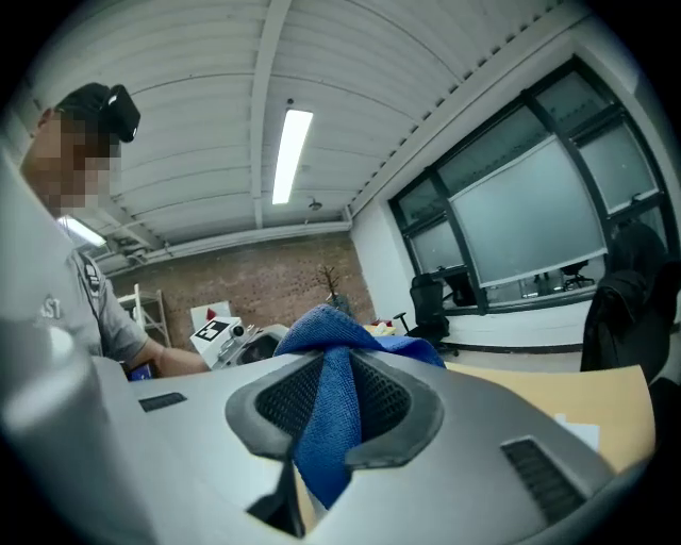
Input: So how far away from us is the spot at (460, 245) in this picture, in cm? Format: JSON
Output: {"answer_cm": 187.6}
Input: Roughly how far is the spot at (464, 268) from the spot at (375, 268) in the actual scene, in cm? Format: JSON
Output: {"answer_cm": 165.0}
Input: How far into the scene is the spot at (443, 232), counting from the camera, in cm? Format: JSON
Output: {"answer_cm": 213.3}
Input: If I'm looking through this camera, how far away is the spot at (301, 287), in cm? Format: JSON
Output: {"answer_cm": 301.8}
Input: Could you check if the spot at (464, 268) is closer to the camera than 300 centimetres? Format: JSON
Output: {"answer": true}
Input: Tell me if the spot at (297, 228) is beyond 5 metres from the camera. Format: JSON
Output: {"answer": false}
